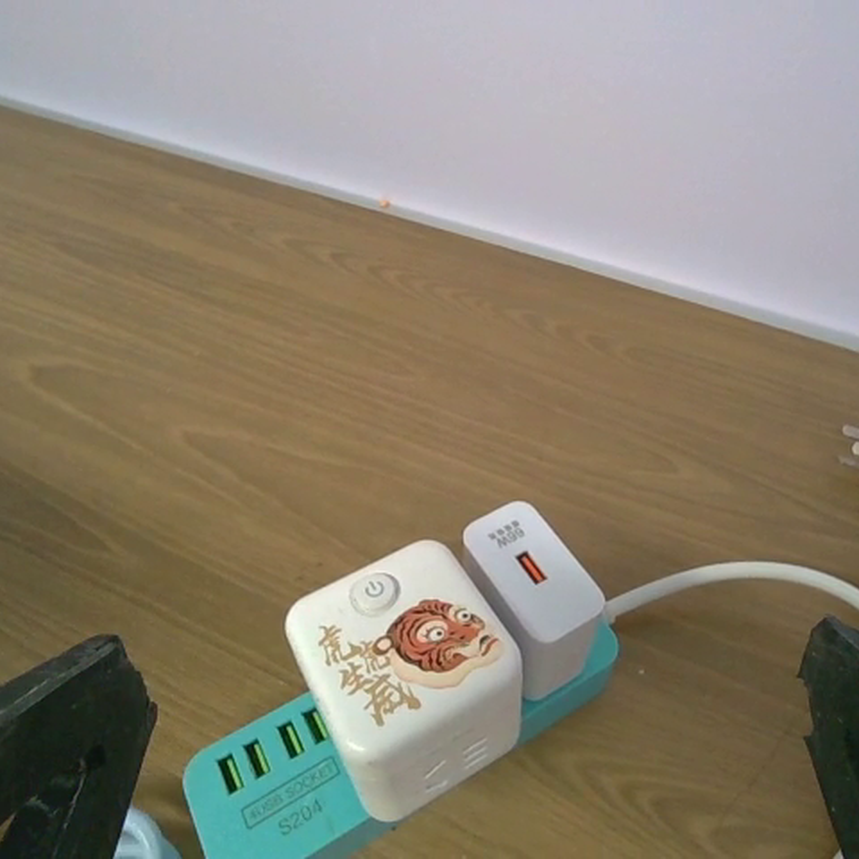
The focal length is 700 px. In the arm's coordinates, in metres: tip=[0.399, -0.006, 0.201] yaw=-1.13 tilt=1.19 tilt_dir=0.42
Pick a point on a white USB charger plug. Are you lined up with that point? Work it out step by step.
White USB charger plug: pixel (534, 582)
Spot straight below the gripper: below the image
Error right in the image: about 0.023 m
Error up in the image: about 0.075 m
Image right, in the arm's axes = (cos(yaw), sin(yaw)) = (cos(-1.13), sin(-1.13)) = (0.427, -0.904)
Image up, in the arm's axes = (-sin(yaw), cos(yaw)) = (0.904, 0.427)
Move = error right * image right + error up * image up = 0.023 * (0.427, -0.904) + 0.075 * (0.904, 0.427) = (0.078, 0.011) m
Target = tip + move = (0.399, -0.006) + (0.078, 0.011) = (0.477, 0.005) m
Length of the move = sqrt(0.078^2 + 0.011^2) = 0.079 m
Lined up (within 0.02 m)? 0.079 >= 0.02, so no
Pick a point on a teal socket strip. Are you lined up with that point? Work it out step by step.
Teal socket strip: pixel (255, 788)
Spot straight below the gripper: below the image
Error right in the image: about -0.066 m
Error up in the image: about 0.026 m
Image right, in the arm's axes = (cos(yaw), sin(yaw)) = (cos(-1.13), sin(-1.13)) = (0.427, -0.904)
Image up, in the arm's axes = (-sin(yaw), cos(yaw)) = (0.904, 0.427)
Move = error right * image right + error up * image up = -0.066 * (0.427, -0.904) + 0.026 * (0.904, 0.427) = (-0.005, 0.071) m
Target = tip + move = (0.399, -0.006) + (-0.005, 0.071) = (0.394, 0.065) m
Length of the move = sqrt((-0.005)^2 + 0.071^2) = 0.071 m
Lined up (within 0.02 m)? 0.071 >= 0.02, so no
